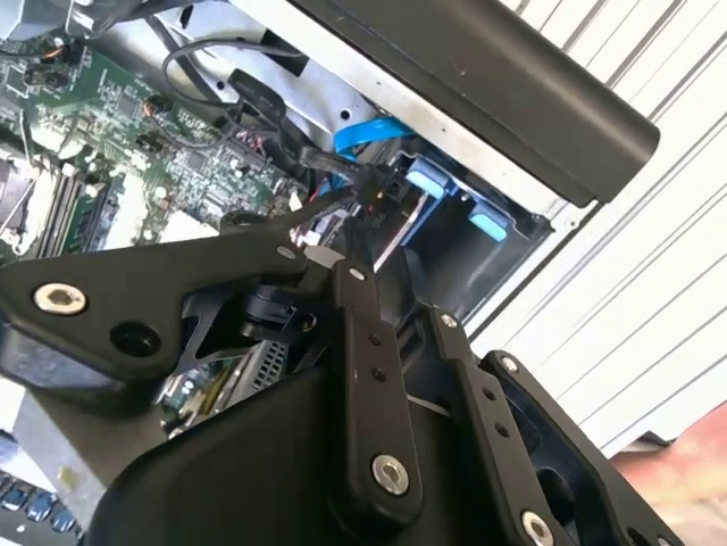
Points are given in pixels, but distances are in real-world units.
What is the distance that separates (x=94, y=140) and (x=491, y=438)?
1.198 ft

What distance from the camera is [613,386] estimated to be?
39.1cm

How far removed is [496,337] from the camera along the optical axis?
38.5cm

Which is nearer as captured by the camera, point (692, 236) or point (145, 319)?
point (145, 319)

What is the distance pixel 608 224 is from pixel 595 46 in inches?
4.78

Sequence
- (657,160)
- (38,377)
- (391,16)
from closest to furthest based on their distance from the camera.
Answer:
(38,377) → (391,16) → (657,160)

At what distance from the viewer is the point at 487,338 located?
386mm

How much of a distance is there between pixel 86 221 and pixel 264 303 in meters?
0.320

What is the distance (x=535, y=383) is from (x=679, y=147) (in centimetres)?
27.0

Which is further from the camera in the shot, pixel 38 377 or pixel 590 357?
pixel 590 357

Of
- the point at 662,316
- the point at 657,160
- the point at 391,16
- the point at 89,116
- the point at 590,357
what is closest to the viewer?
the point at 391,16

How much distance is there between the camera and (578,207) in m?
0.170

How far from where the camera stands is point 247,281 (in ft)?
0.318

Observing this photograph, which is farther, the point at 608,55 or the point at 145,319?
the point at 608,55

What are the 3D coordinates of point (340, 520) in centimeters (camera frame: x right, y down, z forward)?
(-0.3, 3.5, 6.2)

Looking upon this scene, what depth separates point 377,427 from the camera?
0.072 metres

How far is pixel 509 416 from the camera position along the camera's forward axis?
0.293ft

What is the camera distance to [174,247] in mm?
91

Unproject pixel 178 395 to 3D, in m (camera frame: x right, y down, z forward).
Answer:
(-0.175, 0.119, 0.428)

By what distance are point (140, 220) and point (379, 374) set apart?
1.105 feet

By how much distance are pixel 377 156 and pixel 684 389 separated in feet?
1.194

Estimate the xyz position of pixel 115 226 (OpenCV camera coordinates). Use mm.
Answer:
(-202, -36, 367)

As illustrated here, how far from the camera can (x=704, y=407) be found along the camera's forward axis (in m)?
0.392
